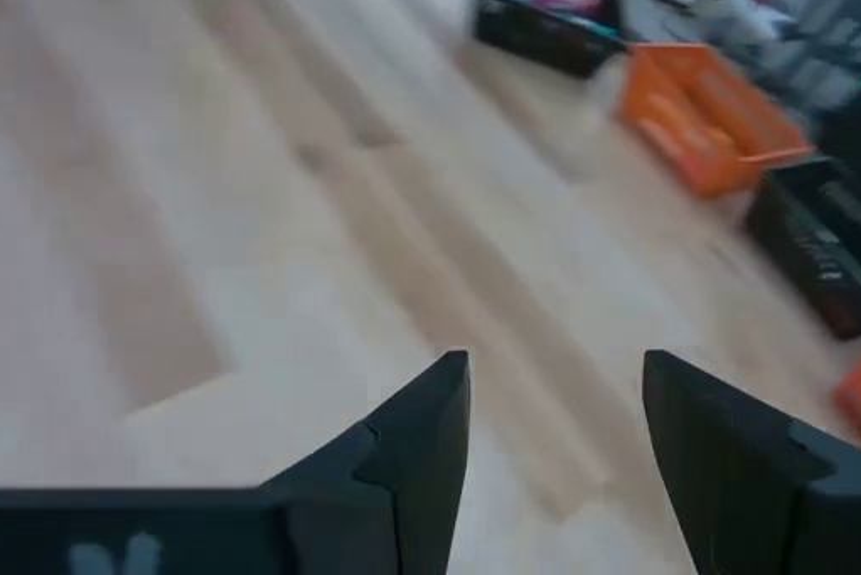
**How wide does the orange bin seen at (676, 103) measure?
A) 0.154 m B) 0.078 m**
A

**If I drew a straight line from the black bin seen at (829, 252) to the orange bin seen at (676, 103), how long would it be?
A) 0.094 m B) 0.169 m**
B

